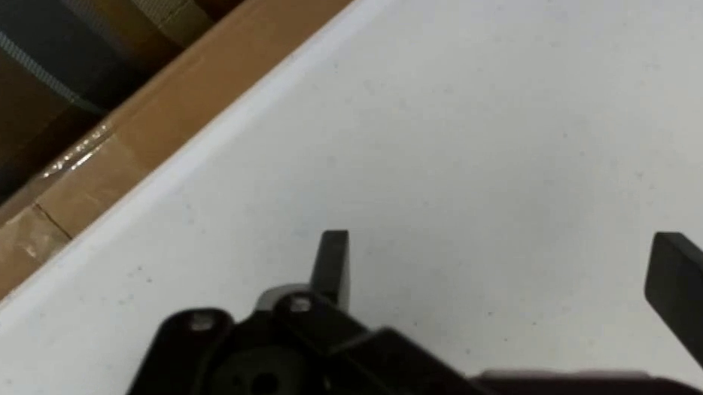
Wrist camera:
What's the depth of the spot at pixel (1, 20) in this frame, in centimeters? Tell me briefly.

20.9 centimeters.

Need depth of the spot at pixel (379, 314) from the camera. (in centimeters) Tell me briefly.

Roughly 18.5 centimeters from the viewpoint.

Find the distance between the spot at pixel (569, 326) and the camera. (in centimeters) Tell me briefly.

19.2 centimeters from the camera.

